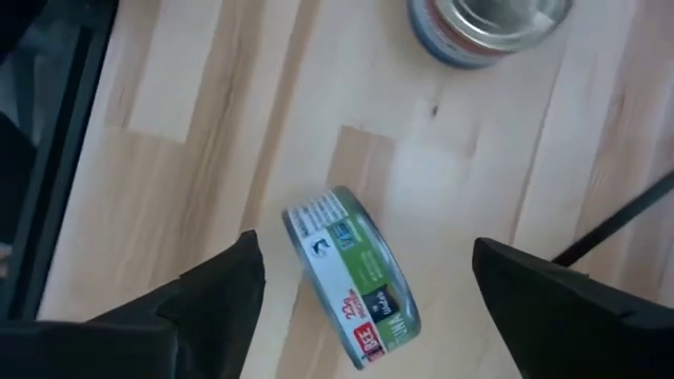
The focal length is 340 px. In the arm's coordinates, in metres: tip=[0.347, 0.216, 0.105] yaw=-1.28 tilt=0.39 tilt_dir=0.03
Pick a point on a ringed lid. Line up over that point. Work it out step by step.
Ringed lid: pixel (503, 25)
Spot straight below the gripper: (360, 236)
Offset right in the image ≈ 0.083 m
Offset up in the image ≈ 0.109 m
Image right, in the arm's axes = (cos(yaw), sin(yaw)) = (cos(-1.28), sin(-1.28)) = (0.287, -0.958)
Image up, in the arm's axes = (-sin(yaw), cos(yaw)) = (0.958, 0.287)
Move = offset right * image right + offset up * image up = 0.083 * (0.287, -0.958) + 0.109 * (0.958, 0.287) = (0.128, -0.048) m
Goal = tip + move = (0.347, 0.216) + (0.128, -0.048) = (0.475, 0.168) m
Distance to move = sqrt(0.128^2 + (-0.048)^2) = 0.137 m
Lined up before the move (within 0.02 m)? 0.137 >= 0.02, so no
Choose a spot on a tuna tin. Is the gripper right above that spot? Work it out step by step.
Tuna tin: pixel (354, 273)
Spot straight below the gripper: (360, 236)
Offset right in the image ≈ -0.004 m
Offset up in the image ≈ -0.013 m
Image right, in the arm's axes = (cos(yaw), sin(yaw)) = (cos(-1.28), sin(-1.28)) = (0.287, -0.958)
Image up, in the arm's axes = (-sin(yaw), cos(yaw)) = (0.958, 0.287)
Move = offset right * image right + offset up * image up = -0.004 * (0.287, -0.958) + (-0.013) * (0.958, 0.287) = (-0.014, 0.000) m
Goal = tip + move = (0.347, 0.216) + (-0.014, 0.000) = (0.333, 0.216) m
Distance to move = sqrt((-0.014)^2 + 0.000^2) = 0.014 m
Lined up (within 0.02 m)? 0.014 < 0.02, so yes
